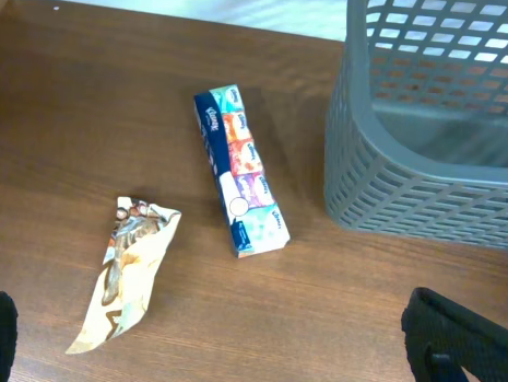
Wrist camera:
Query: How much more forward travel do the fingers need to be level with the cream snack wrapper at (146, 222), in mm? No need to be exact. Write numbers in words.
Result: Three hundred thirty-eight millimetres.
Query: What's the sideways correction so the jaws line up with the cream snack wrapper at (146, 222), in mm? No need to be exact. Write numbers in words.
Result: Left: one hundred nine millimetres.
